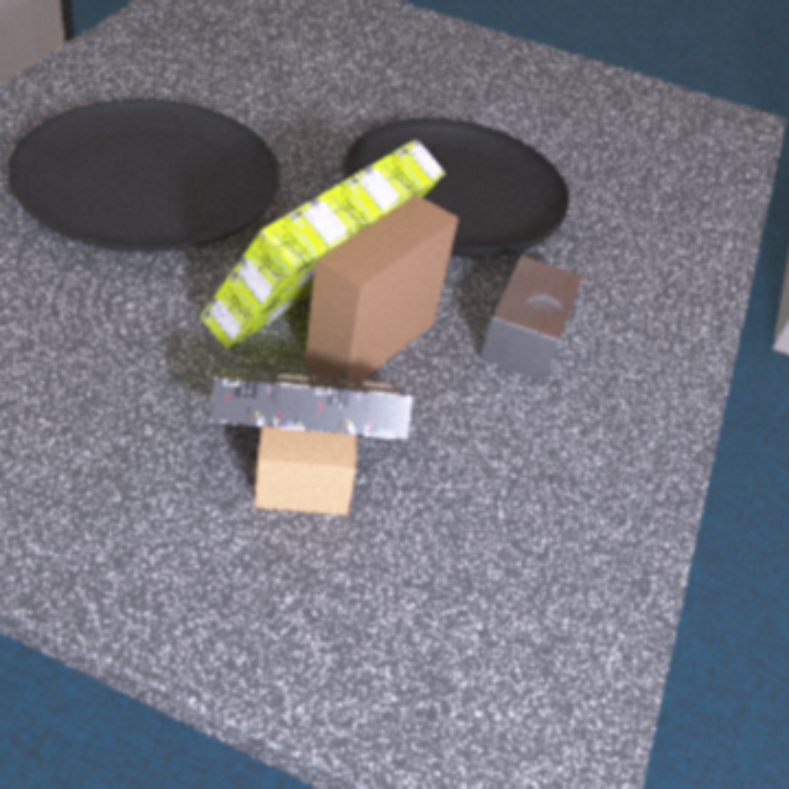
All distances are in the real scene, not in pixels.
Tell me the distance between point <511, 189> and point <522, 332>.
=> Approx. 0.25 m.
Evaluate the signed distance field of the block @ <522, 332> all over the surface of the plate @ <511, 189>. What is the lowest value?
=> Approx. 0.03 m.
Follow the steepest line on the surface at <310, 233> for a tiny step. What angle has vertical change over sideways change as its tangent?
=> Approx. 27°.
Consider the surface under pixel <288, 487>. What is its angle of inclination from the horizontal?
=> Approx. 90°.
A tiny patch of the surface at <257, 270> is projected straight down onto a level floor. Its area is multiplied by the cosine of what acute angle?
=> Approx. 90°.
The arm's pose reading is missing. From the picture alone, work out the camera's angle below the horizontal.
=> Approx. 45°.
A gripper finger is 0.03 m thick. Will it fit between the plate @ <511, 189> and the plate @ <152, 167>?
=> Yes.
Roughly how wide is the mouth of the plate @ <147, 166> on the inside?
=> Approx. 0.23 m.
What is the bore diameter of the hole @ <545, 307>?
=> Approx. 0.03 m.
